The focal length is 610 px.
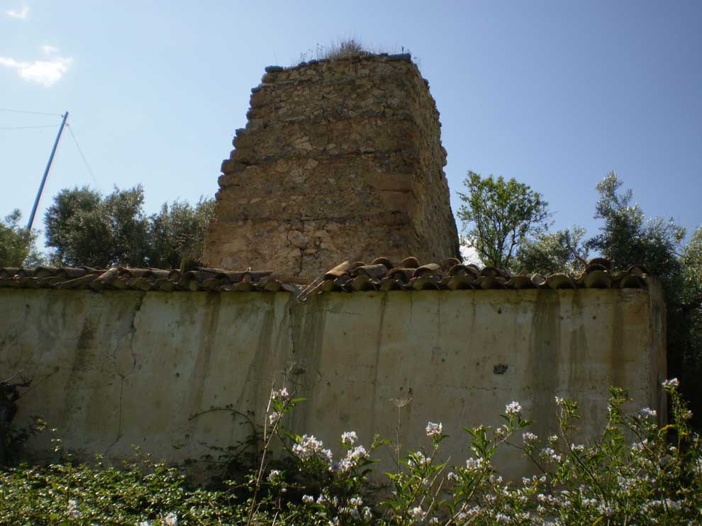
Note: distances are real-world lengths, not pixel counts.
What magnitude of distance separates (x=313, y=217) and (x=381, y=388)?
11.4 ft

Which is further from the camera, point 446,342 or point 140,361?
point 140,361

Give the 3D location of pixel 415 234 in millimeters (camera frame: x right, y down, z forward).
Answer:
(861, -371, 8094)

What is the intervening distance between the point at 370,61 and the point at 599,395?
20.0ft

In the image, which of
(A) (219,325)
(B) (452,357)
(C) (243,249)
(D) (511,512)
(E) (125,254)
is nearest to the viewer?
(D) (511,512)

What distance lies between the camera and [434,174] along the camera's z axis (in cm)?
939

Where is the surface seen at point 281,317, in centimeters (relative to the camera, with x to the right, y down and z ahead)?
(-70, 54, 607)

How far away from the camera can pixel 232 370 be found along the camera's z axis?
6.09 metres

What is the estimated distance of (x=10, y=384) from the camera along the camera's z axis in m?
6.82

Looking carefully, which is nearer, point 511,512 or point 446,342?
point 511,512

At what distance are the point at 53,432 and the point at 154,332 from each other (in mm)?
1555

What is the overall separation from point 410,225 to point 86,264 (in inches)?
448

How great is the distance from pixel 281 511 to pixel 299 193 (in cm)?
490

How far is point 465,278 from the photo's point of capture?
17.1 ft

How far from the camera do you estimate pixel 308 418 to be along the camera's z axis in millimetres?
5645

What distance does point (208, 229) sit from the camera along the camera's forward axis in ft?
29.3

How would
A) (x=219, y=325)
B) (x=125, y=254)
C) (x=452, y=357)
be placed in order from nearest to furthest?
(x=452, y=357) → (x=219, y=325) → (x=125, y=254)

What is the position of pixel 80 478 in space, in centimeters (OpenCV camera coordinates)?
(-223, 178, 504)

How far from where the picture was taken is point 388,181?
8141mm

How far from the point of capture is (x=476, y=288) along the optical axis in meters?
5.28

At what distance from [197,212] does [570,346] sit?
1417 cm

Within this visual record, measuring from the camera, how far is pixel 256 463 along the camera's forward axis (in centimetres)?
552

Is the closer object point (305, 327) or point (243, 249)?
point (305, 327)
